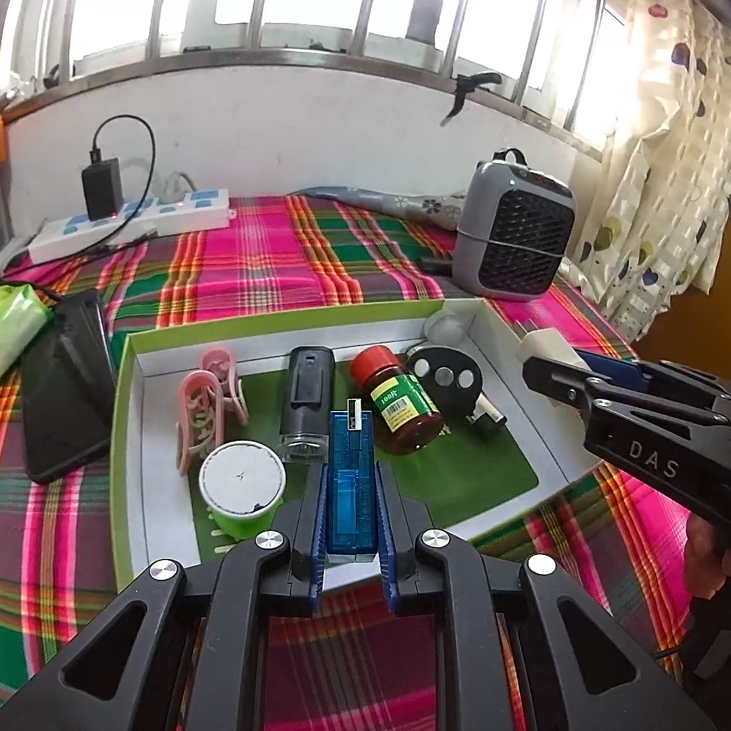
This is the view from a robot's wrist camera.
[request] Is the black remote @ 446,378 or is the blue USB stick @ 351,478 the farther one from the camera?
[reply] The black remote.
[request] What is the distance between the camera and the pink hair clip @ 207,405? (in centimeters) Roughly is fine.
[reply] 15 cm.
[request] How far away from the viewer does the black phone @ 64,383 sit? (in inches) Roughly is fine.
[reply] 6 in.
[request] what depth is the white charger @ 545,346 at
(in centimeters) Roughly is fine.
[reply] 16 cm.
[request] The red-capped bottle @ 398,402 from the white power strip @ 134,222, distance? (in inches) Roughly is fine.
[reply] 13 in.
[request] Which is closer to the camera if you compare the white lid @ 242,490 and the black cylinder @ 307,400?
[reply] The white lid.
